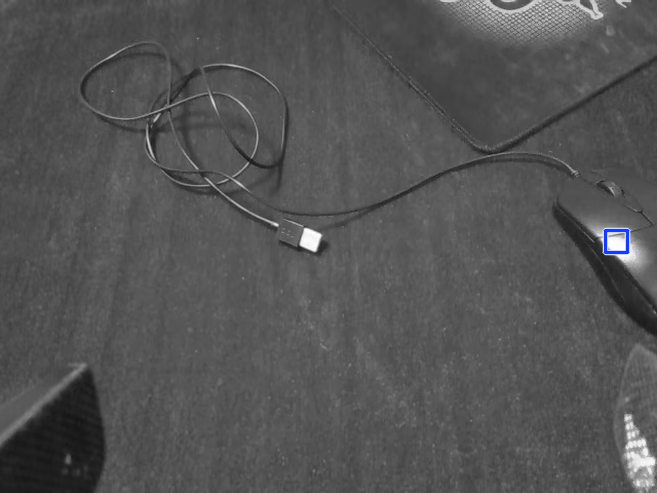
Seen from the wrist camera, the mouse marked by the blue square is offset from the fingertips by 17.6 cm right.
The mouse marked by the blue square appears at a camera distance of 31.7 cm.
